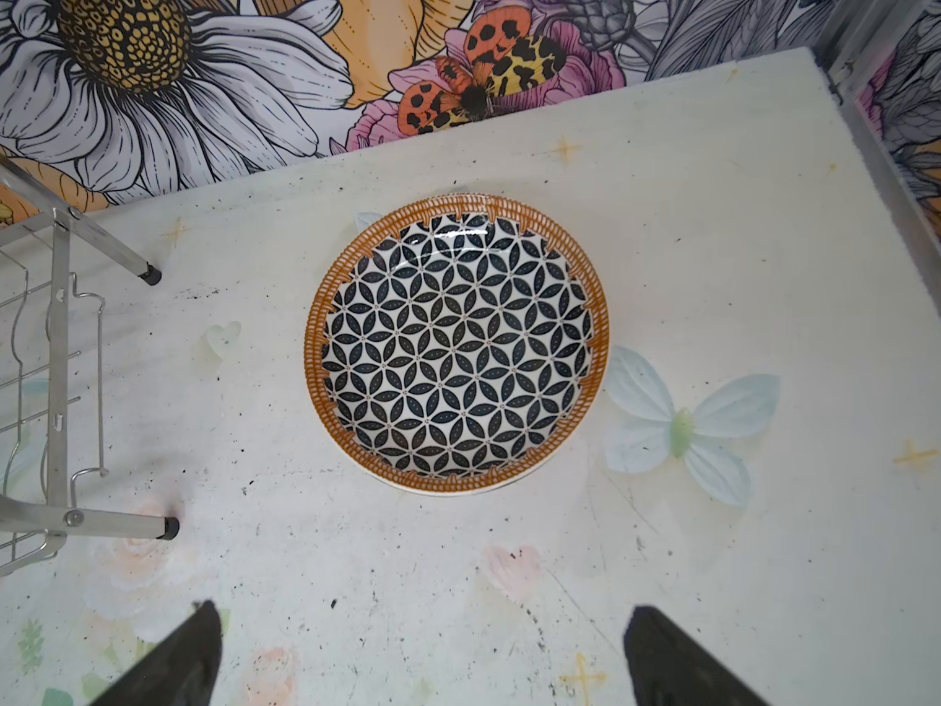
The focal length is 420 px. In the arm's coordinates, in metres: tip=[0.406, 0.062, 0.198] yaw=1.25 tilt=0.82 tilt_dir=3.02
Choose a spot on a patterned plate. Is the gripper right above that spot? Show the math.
Patterned plate: at (456, 341)
Going straight down, the gripper lands at: (480, 577)
Gap right in the picture: about -0.009 m
Gap up in the picture: about 0.150 m
Picture right, in the arm's axes = (cos(yaw), sin(yaw)) = (cos(1.25), sin(1.25)) = (0.315, 0.949)
Picture up, in the arm's axes = (-sin(yaw), cos(yaw)) = (-0.949, 0.315)
Move = gap right * picture right + gap up * picture up = -0.009 * (0.315, 0.949) + 0.150 * (-0.949, 0.315) = (-0.145, 0.039) m
New position = tip + move = (0.406, 0.062) + (-0.145, 0.039) = (0.261, 0.101) m
Distance to move = sqrt((-0.145)^2 + 0.039^2) = 0.150 m
Lined up (within 0.02 m)? 0.150 >= 0.02, so no
